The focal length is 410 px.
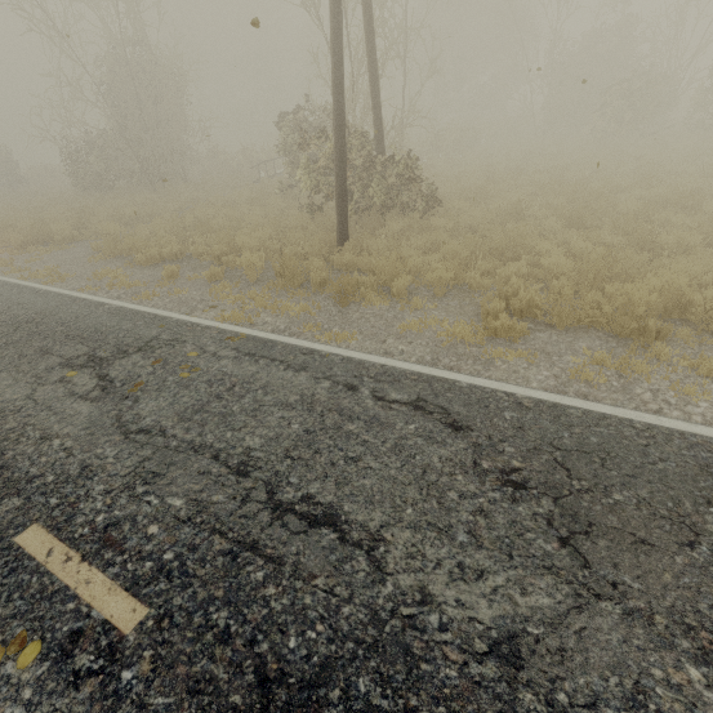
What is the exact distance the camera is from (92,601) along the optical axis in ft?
9.30

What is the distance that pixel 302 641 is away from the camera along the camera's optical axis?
2.56m

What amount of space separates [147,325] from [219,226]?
6.94m

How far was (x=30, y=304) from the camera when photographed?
8057 mm

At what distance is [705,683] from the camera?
2.30 metres

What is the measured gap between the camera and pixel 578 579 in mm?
2794

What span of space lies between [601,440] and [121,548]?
418 cm

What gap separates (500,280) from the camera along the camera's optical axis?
7.45 m

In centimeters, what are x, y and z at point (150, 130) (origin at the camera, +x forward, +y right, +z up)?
(1867, -974, 1066)

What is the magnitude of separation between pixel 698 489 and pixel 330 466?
9.60 ft

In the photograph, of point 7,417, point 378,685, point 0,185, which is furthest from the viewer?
point 0,185

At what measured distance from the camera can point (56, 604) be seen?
9.31 feet

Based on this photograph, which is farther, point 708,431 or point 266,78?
point 266,78

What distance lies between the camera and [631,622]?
2.56 meters

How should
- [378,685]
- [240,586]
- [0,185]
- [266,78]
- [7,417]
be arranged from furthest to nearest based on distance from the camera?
[266,78], [0,185], [7,417], [240,586], [378,685]

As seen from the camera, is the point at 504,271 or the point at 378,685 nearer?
the point at 378,685

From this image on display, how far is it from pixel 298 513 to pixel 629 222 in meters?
9.23

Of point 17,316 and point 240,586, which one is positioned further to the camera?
point 17,316

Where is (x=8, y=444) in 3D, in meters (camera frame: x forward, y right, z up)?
(4.32, -3.73, -0.93)

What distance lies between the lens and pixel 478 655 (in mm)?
2455

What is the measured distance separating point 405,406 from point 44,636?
11.1 feet

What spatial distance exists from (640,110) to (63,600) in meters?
26.7

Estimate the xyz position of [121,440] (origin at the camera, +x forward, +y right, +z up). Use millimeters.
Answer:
(4252, -2454, -869)
